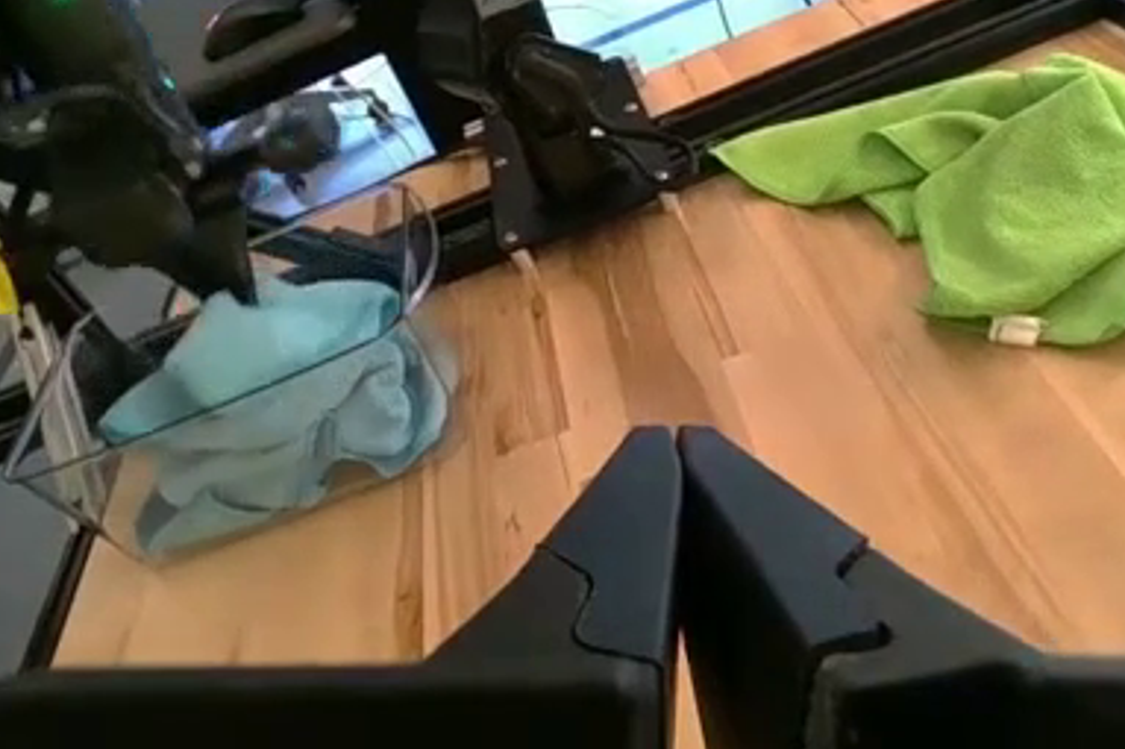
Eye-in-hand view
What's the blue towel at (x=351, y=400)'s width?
Approximately 0.159 m.

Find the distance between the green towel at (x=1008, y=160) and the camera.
Approximately 0.497 m.

